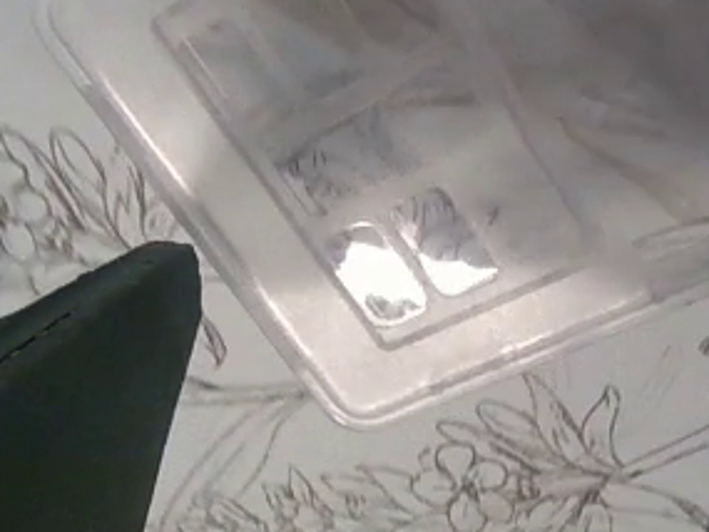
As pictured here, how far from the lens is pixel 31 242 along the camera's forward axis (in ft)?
0.621

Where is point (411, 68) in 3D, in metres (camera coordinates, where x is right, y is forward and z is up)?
(0.009, 0.152, 0.031)

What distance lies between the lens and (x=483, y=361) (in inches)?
6.97

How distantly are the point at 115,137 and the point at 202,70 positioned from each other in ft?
0.071

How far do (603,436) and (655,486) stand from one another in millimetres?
15

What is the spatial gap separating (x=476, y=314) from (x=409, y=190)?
0.026 metres

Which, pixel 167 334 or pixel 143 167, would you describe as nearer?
pixel 167 334

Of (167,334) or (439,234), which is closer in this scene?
(167,334)

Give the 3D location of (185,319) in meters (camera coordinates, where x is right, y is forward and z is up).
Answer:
(-0.024, 0.150, -0.007)

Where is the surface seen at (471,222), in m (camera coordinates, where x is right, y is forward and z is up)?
(0.020, 0.163, 0.007)

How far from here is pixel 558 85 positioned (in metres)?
0.147

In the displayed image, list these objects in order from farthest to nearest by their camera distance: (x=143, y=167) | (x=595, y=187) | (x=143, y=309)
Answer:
(x=143, y=167), (x=595, y=187), (x=143, y=309)

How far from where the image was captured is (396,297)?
0.573ft

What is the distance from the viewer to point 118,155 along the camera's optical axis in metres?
0.174

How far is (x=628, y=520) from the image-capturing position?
0.188 meters

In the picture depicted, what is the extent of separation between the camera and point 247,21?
0.508 feet

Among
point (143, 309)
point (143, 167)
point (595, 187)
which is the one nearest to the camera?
point (143, 309)

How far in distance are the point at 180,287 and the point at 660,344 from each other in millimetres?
81

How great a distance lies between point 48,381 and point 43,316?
11 millimetres

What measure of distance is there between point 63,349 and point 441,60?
7.3 cm

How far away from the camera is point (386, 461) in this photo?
19.5 cm

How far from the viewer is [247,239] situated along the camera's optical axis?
17.6 cm

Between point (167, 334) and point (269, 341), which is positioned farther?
point (269, 341)
